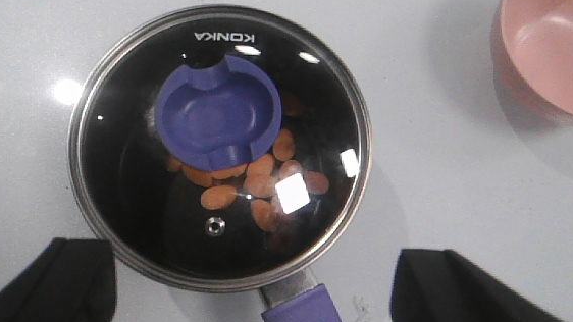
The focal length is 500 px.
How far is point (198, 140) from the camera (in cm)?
23.5
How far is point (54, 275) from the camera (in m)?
0.097
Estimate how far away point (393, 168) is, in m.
0.373
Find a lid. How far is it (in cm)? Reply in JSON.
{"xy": [220, 140], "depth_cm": 23.6}
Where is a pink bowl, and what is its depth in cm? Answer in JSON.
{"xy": [534, 25], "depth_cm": 39.6}
